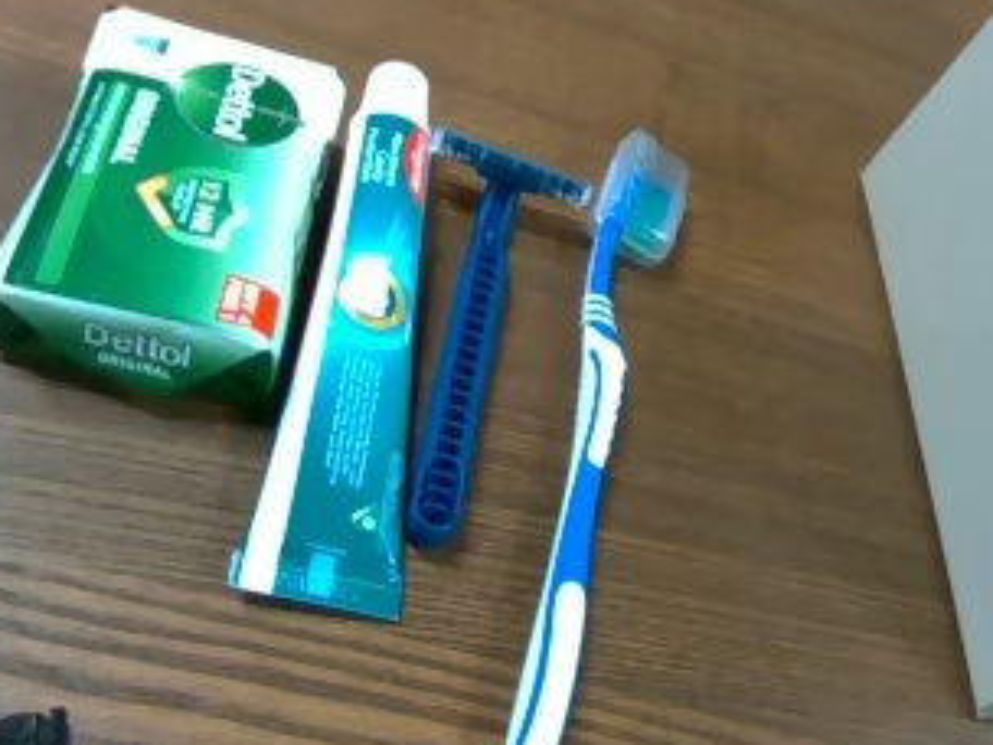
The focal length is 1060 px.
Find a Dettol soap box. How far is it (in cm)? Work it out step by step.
Pixel: (142, 276)
Edges: (44, 175), (301, 250)
Size in pixels = √((301 - 44)² + (250 - 175)²) = 268 px
Real size ≈ 5.2 cm
Distance from the camera = focal length × real size / size in pixels = 1060 × 5.2 / 268 = 20.6 cm
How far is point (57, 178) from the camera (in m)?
0.210
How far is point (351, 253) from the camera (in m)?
0.236
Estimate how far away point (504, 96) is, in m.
0.316
